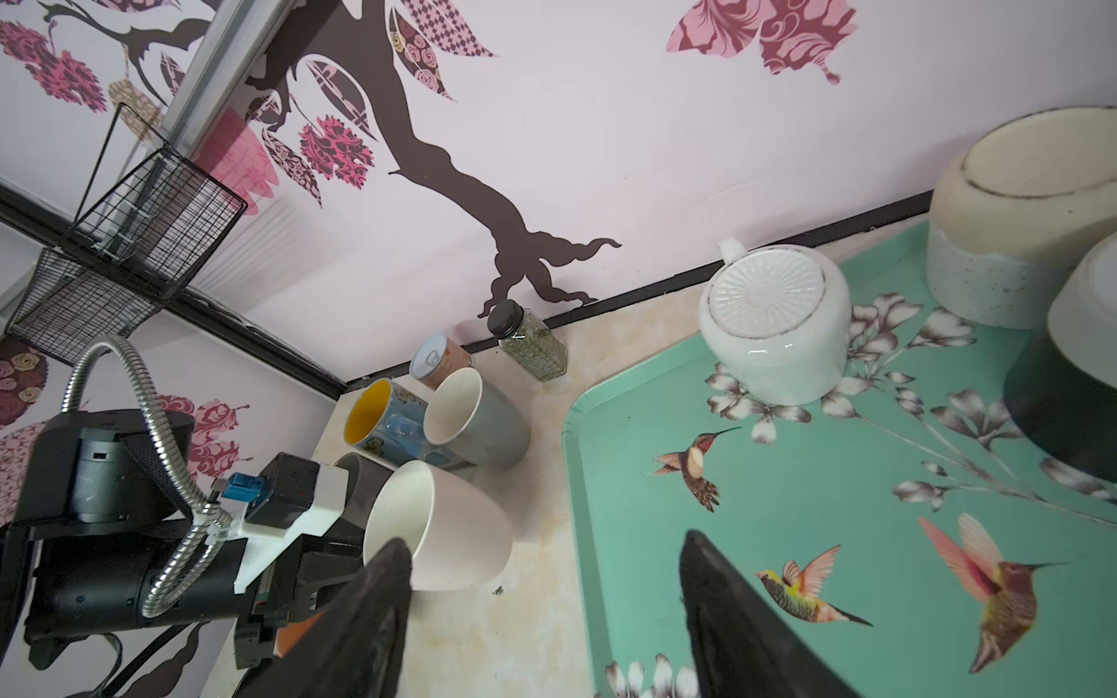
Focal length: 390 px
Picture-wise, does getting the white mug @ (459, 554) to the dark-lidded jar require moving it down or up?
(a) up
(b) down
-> (a)
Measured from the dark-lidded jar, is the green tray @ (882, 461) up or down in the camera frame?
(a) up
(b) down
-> (b)
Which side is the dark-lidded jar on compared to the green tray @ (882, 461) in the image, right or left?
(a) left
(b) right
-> (a)
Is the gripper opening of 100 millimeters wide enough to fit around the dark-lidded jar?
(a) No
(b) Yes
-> (b)
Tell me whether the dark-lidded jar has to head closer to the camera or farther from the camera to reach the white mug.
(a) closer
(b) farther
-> (a)
